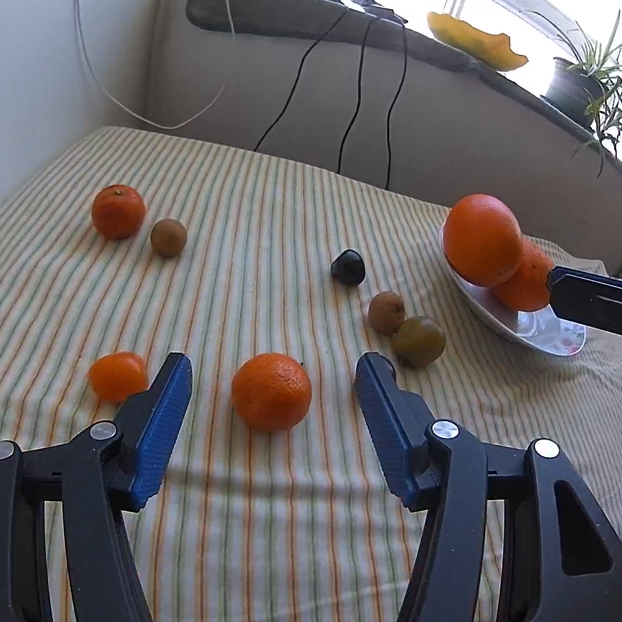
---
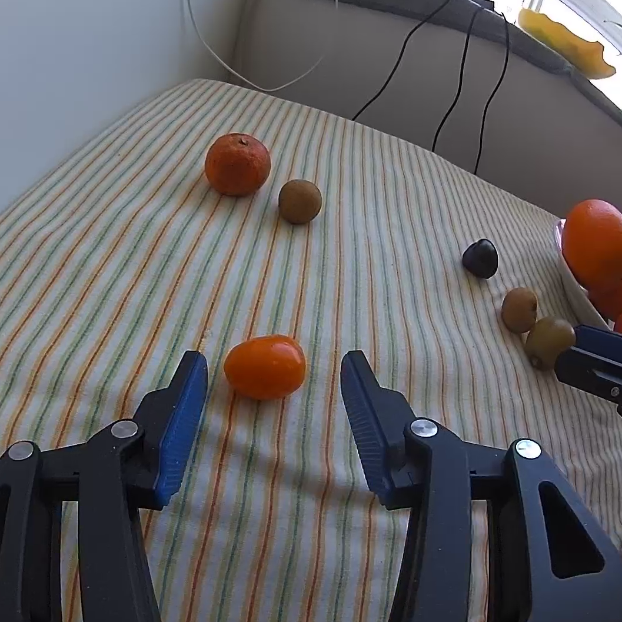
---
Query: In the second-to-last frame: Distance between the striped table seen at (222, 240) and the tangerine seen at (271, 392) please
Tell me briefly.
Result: I get 14.0 cm.
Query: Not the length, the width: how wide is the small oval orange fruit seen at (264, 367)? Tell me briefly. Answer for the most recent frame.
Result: My estimate is 2.9 cm.
